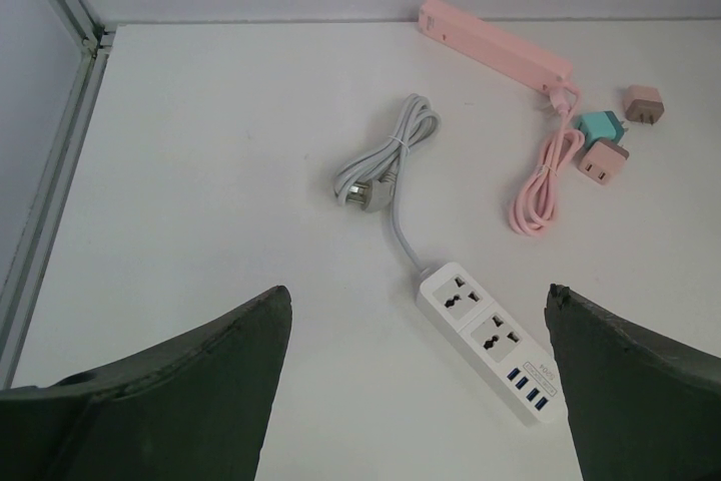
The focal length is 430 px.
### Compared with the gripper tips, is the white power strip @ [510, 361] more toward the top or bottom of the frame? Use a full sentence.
The white power strip @ [510, 361] is closer to the bottom edge than the gripper tips.

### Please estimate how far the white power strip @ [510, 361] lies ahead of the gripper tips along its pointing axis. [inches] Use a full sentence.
Looking down the gripper's axis, the fingertips are behind the white power strip @ [510, 361] by 2.8 inches.

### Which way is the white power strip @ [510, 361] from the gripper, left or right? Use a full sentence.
The side of the gripper that the white power strip @ [510, 361] is on is the right.

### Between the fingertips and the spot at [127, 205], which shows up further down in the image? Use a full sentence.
In the image, the fingertips appear further down.

